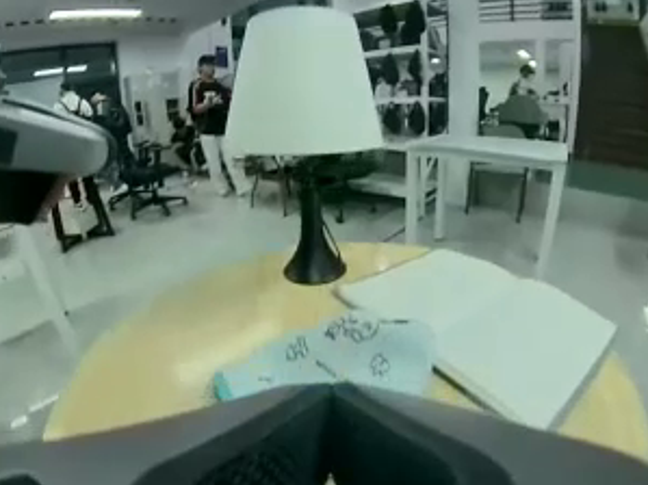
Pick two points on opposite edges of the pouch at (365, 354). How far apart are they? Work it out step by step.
Physical span ≈ 16.1 cm
Opposite edges: (248, 358), (433, 352)
Span in pixels = √((433 − 248)² + (358 − 352)²) = 185 px
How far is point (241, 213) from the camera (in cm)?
317.4
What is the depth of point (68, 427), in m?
0.216
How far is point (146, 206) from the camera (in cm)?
333.2
